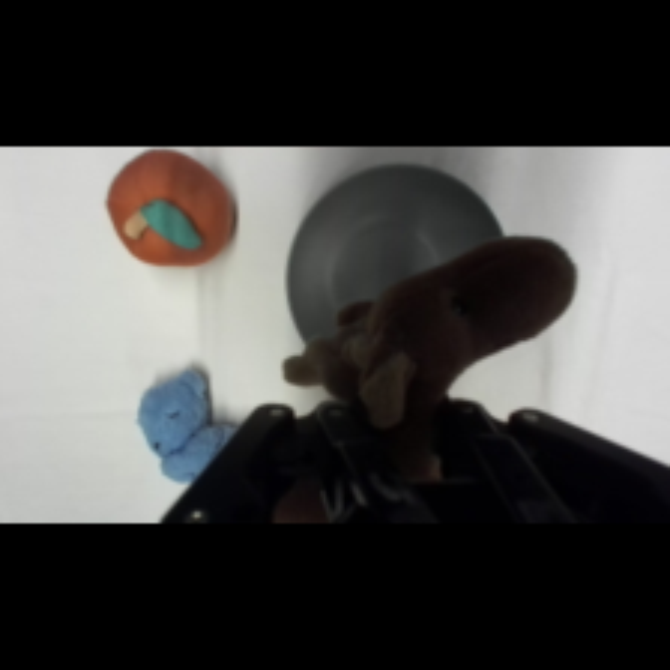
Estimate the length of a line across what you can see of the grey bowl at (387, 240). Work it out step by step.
True span ≈ 17.1 cm
Edge pixels: (289, 285), (462, 184)
Span in the image = sqrt((462 - 289)^2 + (285 - 184)^2) = 200 px
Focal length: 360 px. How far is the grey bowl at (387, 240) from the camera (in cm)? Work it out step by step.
Distance = focal length * true span / span in the image = 360 * 17.1 / 200 = 30.8 cm
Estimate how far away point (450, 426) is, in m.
0.116
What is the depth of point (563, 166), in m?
0.318
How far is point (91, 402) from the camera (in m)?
0.393
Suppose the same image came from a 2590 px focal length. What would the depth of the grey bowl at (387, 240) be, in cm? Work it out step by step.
Distance = focal length * true span / span in the image = 2590 * 17.1 / 200 = 221.4 cm
